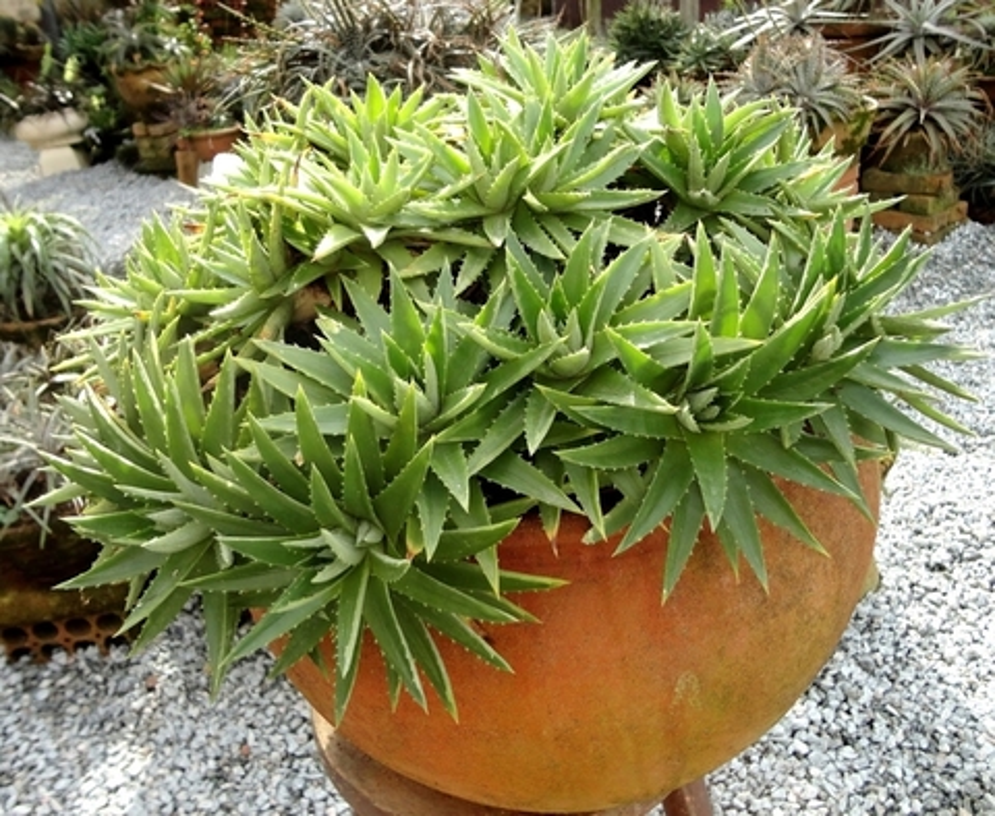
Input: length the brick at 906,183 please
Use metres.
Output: 0.19 meters
